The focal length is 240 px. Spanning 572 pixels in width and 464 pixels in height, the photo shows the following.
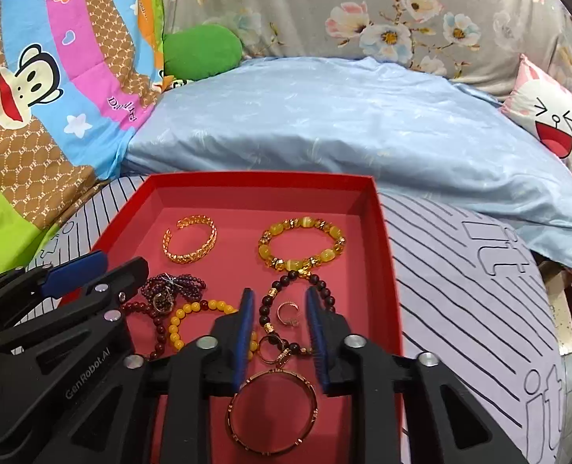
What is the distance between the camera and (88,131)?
33.8 cm

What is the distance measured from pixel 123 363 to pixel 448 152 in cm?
41.2

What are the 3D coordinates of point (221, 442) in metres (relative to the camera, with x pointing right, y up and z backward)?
(-0.039, -0.132, -0.108)

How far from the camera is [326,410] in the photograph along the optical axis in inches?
4.84

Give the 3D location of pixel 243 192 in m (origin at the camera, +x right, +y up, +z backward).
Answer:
(-0.043, 0.040, -0.246)

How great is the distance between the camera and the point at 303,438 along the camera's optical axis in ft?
0.358

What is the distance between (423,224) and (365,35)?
0.936m

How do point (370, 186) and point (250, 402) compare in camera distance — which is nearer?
point (250, 402)

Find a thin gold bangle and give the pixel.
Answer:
(272, 410)

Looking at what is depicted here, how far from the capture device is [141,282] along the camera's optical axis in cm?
13.0

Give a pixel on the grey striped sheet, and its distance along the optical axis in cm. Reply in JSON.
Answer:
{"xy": [476, 286], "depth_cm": 17.5}

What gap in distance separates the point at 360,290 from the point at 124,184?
37.2cm

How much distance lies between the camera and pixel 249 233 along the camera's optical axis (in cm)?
23.7

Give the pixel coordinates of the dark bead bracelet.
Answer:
(268, 305)

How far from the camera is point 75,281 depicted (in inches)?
4.18

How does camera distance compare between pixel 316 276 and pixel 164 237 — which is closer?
pixel 316 276

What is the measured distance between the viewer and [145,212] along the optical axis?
24.1 centimetres

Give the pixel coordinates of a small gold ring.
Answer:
(288,313)

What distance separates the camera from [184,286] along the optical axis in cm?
18.8

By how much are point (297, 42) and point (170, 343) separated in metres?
1.099

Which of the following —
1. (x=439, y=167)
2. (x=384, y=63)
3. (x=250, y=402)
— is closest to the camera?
(x=250, y=402)
